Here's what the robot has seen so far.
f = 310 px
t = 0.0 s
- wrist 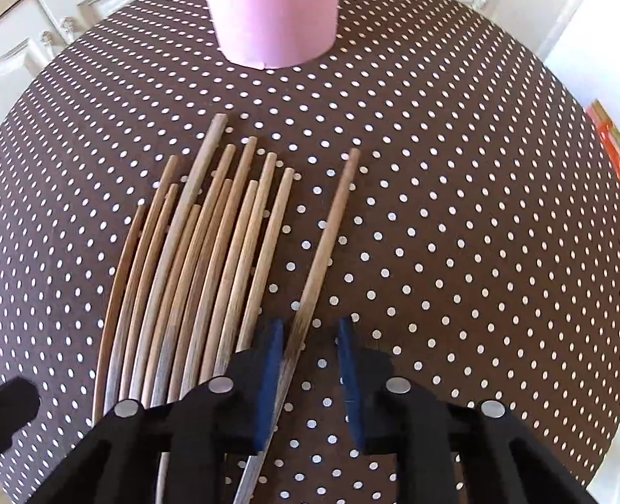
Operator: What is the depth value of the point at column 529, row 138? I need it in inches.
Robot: About 6.6 in.
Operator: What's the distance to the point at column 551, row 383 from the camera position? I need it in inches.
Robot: About 5.0 in.
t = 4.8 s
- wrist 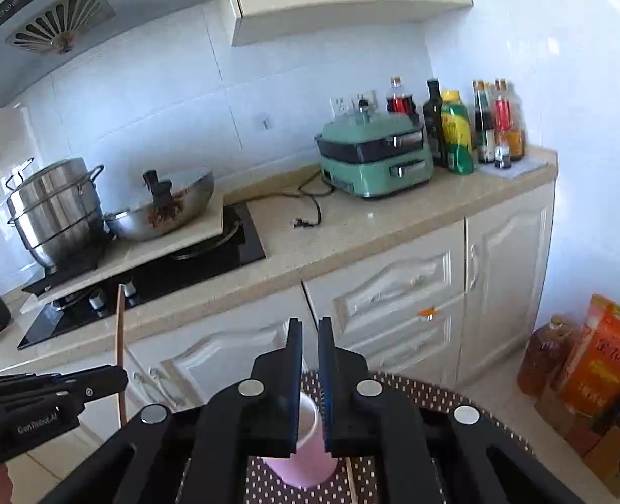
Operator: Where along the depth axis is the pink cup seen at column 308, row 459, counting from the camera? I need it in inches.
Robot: About 10.3 in.
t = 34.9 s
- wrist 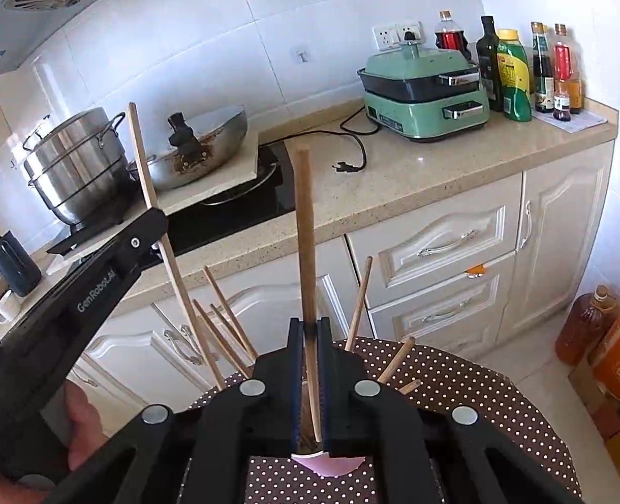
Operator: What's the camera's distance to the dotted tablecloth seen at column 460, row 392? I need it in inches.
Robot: About 12.3 in.
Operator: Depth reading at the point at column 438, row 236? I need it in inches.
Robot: About 22.7 in.
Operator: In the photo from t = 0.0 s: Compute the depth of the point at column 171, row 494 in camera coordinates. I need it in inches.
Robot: About 1.6 in.
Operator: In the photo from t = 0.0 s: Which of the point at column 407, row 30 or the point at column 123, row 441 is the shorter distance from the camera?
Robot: The point at column 123, row 441.
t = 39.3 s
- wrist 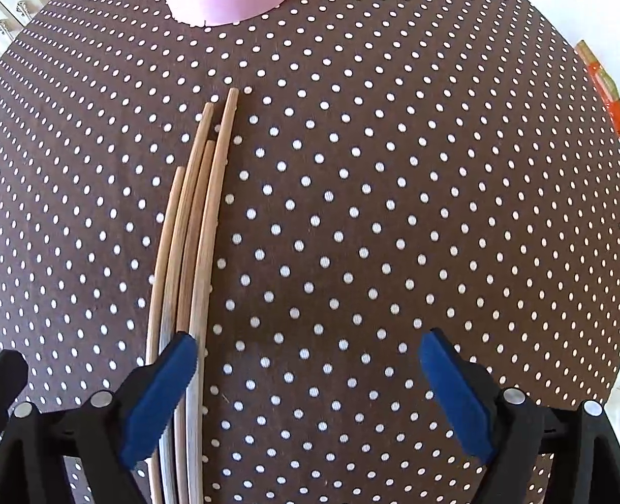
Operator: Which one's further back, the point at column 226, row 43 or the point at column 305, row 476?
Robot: The point at column 226, row 43.
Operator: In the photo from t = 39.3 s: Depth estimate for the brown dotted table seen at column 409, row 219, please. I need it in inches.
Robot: About 6.1 in.
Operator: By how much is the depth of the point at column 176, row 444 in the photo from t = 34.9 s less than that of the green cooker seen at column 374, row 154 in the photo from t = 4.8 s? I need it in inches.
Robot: 24.7 in.
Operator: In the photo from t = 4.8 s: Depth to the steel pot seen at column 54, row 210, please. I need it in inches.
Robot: About 22.7 in.
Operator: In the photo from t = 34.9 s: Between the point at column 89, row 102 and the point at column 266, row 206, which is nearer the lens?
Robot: The point at column 266, row 206.
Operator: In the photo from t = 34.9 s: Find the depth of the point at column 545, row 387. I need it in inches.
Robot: About 30.2 in.
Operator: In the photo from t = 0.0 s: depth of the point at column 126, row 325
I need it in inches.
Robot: About 5.1 in.
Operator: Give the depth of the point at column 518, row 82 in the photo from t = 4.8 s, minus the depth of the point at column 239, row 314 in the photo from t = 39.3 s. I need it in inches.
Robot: 21.3 in.
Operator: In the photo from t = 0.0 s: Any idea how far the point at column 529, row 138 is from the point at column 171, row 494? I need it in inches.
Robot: About 9.9 in.
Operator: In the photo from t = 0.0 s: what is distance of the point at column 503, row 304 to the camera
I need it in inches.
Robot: About 5.5 in.
